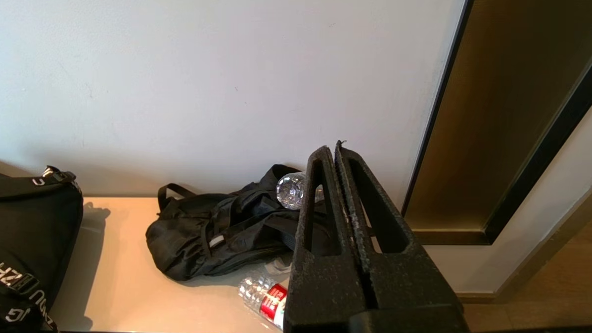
How much extra depth does the surface at (548, 179) have over the black bag located at (220, 232)?
(a) 144 mm
(b) 264 mm
Answer: (b) 264 mm
Given the surface at (229, 273) and the surface at (262, 26), return the one closer to the camera.
(a) the surface at (262, 26)
(b) the surface at (229, 273)
Answer: (a) the surface at (262, 26)
Under 2000 mm from the camera, the surface at (310, 115)?
(a) No
(b) Yes
Answer: (b) Yes
Is the surface at (42, 315) at less than 300 mm from the camera?
(a) Yes
(b) No
Answer: (b) No
how far apart the surface at (229, 273) and the black bag located at (220, 232)
(a) 54 mm
(b) 102 mm
(c) 192 mm
Answer: (b) 102 mm
